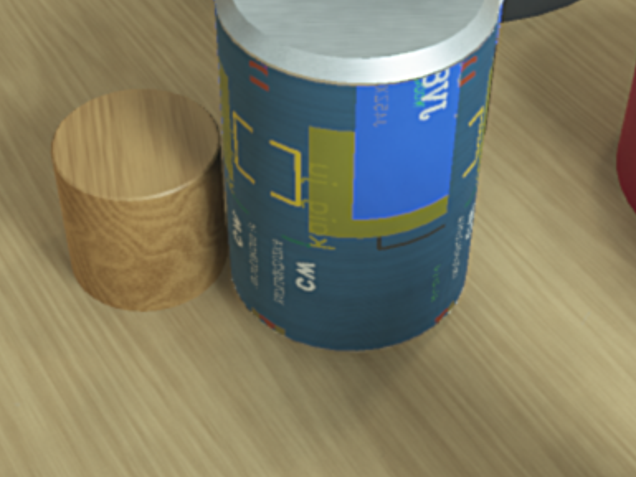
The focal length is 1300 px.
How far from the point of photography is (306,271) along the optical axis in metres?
0.361

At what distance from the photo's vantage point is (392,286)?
14.36 inches

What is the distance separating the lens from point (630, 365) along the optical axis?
38.5cm

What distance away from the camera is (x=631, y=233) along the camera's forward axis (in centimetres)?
42.3

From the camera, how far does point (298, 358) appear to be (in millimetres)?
387

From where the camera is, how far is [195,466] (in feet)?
1.183

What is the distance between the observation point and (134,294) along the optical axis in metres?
0.393
